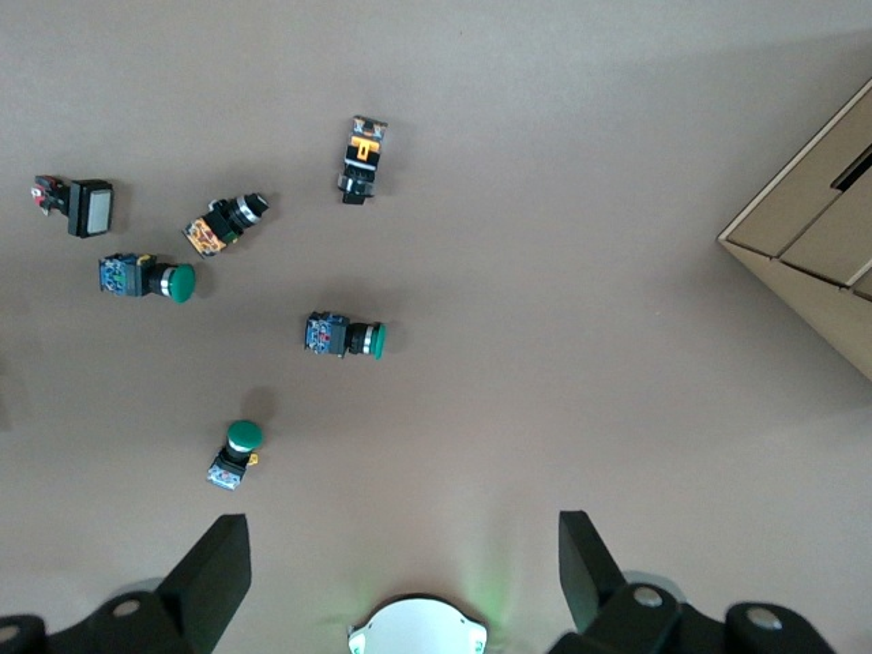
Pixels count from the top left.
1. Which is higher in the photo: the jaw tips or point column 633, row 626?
The jaw tips
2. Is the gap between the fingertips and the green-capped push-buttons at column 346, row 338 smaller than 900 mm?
Yes
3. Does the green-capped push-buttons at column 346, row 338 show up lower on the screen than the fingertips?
No
